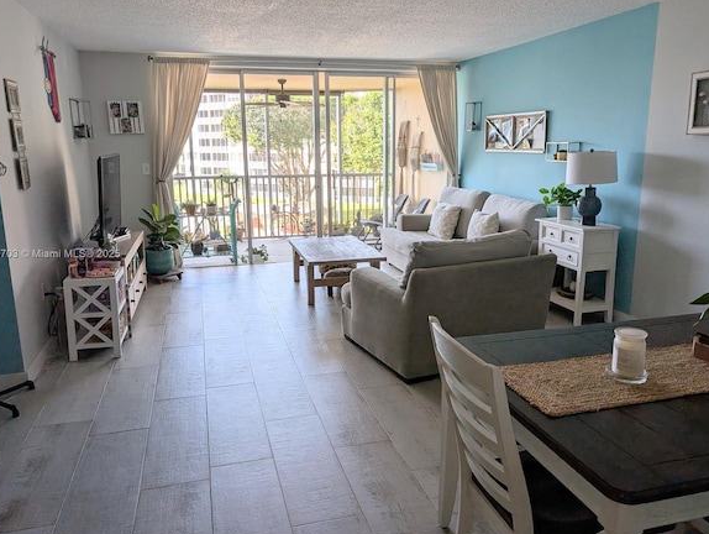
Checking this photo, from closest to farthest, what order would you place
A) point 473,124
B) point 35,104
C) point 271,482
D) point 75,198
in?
point 271,482
point 35,104
point 75,198
point 473,124

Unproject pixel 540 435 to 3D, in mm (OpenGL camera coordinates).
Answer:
(474, -429, -1365)

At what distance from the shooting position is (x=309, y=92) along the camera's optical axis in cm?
702

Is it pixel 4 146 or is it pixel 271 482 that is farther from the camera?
pixel 4 146

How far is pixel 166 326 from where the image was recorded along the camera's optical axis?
4391mm

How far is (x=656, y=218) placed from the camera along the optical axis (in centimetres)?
395

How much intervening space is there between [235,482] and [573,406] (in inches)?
61.1

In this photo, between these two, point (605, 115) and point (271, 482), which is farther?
point (605, 115)

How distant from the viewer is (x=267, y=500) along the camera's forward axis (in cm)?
224

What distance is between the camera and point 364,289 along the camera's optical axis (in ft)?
11.7

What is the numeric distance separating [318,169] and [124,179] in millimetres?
2292

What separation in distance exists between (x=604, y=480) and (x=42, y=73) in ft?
15.2

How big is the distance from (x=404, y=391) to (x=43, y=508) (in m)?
1.87

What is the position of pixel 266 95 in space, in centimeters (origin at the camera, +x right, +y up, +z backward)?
(-116, 224, -692)

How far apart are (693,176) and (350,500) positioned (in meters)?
3.14

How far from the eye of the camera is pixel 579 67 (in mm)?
4642

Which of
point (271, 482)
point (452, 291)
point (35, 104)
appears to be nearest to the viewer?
point (271, 482)

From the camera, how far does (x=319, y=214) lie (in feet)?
22.9

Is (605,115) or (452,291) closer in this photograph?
(452,291)

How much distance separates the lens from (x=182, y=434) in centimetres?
276

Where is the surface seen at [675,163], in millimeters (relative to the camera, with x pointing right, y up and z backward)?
(2274, 732, -3749)

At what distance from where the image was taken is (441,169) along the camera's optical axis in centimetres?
730

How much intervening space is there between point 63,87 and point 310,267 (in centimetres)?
278
